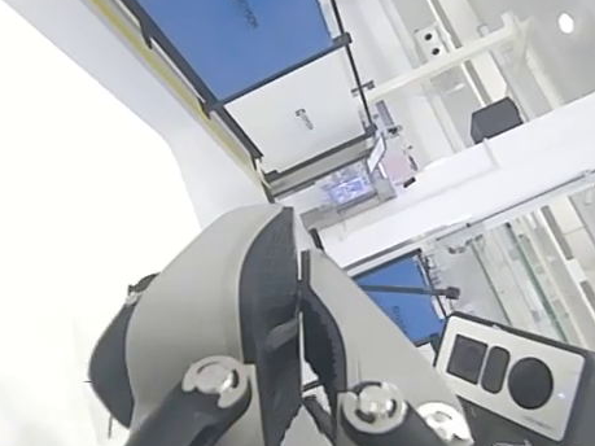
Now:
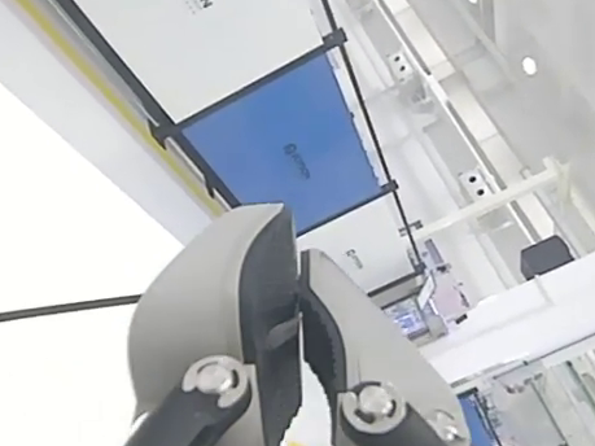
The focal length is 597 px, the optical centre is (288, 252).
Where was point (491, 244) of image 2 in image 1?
[443, 106]
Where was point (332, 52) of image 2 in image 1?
out of view
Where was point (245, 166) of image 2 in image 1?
[185, 11]
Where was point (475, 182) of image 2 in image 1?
[430, 39]
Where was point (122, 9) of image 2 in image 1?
out of view
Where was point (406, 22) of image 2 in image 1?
out of view
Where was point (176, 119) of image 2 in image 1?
out of view
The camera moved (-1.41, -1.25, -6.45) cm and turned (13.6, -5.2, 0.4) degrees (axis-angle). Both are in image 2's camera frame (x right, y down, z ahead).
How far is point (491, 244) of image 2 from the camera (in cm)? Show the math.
In image 1: (443, 106)
Lens distortion: small
Without the rotation = (443, 106) rotated by (-13.6, 5.2, -0.4) degrees = (497, 247)
Disparity in x = 497 - 491 = 6 px, too small to triangulate
Depth by eye ≈ 489.3 cm
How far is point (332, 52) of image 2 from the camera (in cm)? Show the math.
In image 1: out of view, so can't triangulate
Depth by eye ≈ 255.1 cm
